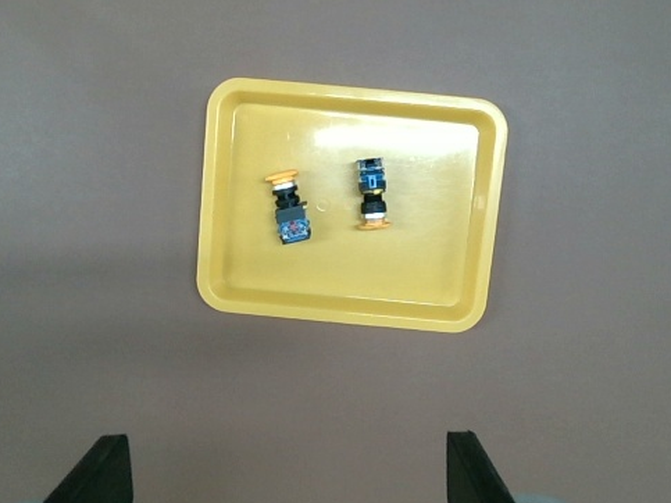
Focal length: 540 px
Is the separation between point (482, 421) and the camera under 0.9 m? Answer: yes
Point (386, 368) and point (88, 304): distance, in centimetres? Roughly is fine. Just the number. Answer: 37
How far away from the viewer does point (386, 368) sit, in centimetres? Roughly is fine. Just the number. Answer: 65
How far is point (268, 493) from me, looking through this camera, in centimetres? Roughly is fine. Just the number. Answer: 68
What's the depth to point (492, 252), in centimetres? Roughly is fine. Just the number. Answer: 61
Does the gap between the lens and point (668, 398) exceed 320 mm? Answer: yes
